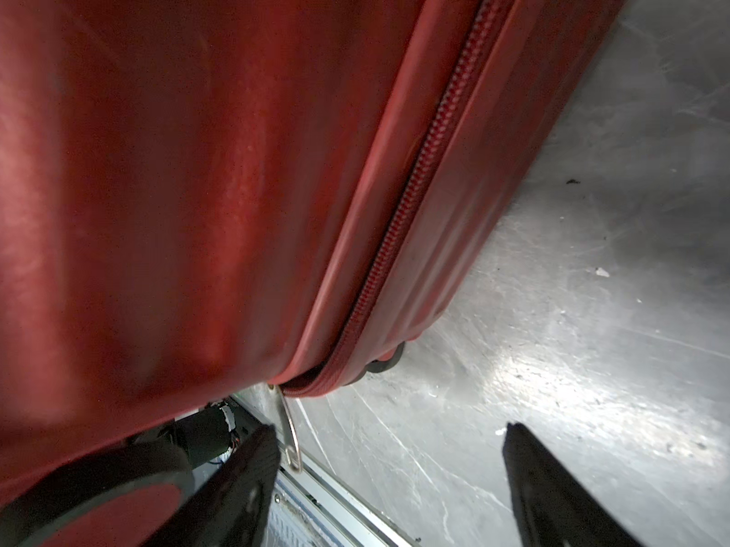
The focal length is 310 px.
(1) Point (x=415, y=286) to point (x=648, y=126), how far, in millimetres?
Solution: I'd say 133 mm.
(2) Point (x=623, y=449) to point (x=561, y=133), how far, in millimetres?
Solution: I'd say 161 mm.
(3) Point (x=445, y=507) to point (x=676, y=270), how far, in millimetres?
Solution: I'd say 213 mm.
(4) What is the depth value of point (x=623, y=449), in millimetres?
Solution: Around 153 mm.
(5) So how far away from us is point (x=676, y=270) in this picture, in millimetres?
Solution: Around 132 mm.
